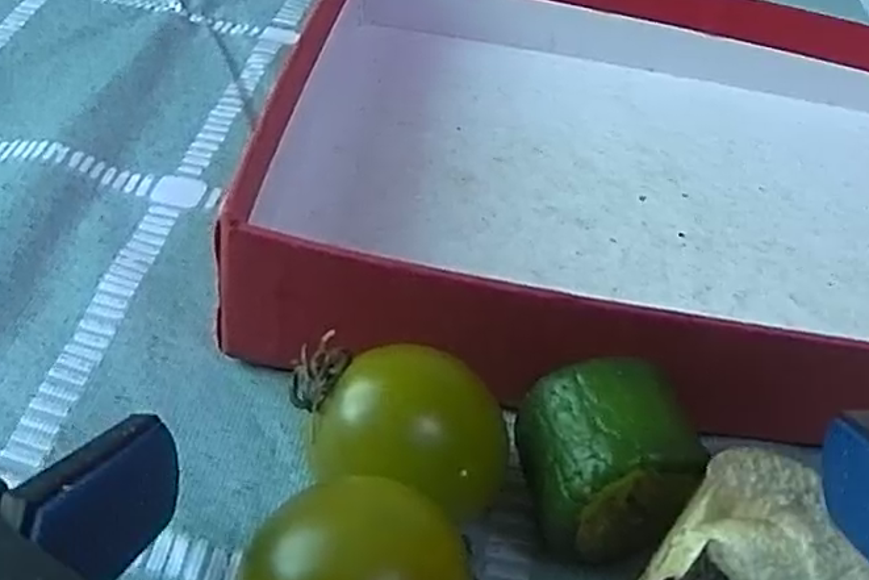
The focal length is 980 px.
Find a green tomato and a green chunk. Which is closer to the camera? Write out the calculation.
Green tomato: at (358, 579), depth ≈ 12.6 cm
Green chunk: at (606, 442), depth ≈ 16.1 cm
Depths: 12.6 < 16.1
Answer: green tomato
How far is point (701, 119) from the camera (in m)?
0.329
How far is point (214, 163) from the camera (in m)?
0.256
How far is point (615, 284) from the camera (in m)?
0.241
